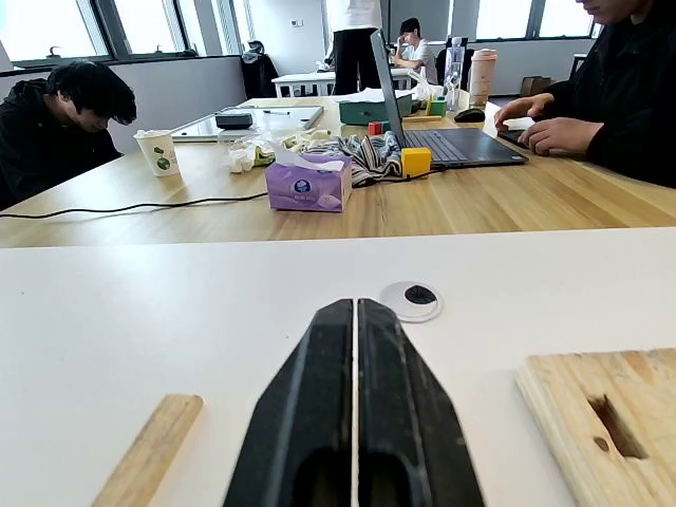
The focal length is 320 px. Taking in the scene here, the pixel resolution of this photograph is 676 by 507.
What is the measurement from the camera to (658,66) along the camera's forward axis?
498 mm

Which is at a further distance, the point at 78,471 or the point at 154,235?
the point at 154,235

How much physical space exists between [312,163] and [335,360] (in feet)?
1.390

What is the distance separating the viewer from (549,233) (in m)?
0.353

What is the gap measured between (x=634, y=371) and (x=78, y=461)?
12.92 inches

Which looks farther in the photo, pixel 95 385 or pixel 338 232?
pixel 338 232

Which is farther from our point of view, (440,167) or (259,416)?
(440,167)

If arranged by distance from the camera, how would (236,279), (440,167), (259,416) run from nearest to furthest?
(259,416) < (236,279) < (440,167)

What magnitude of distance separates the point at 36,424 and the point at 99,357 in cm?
5.6

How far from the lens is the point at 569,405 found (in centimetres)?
17.4

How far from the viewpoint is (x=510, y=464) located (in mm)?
169

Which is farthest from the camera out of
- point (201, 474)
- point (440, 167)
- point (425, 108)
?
point (425, 108)

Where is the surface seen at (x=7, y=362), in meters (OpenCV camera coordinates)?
(-0.269, 0.068, 0.249)

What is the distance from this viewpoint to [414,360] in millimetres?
68

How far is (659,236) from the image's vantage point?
34.0 centimetres

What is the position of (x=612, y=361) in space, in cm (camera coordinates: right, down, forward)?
(15.9, 5.1, 19.1)

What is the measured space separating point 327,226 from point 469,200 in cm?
20.5

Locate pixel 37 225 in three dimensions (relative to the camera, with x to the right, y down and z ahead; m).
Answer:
(-0.462, -0.077, 0.475)

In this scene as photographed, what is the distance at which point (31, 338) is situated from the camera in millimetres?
271

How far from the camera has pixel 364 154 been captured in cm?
56.5

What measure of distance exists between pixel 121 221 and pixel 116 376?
0.321 meters

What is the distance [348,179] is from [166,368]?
1.134ft

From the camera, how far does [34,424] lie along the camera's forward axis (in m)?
0.205
